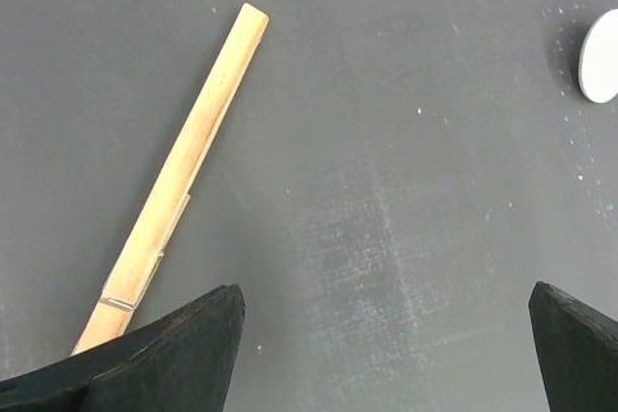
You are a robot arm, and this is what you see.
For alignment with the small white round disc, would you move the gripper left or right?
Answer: right
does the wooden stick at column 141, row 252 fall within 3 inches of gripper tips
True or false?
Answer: False.
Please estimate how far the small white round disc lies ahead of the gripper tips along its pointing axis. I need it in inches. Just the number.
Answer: 8
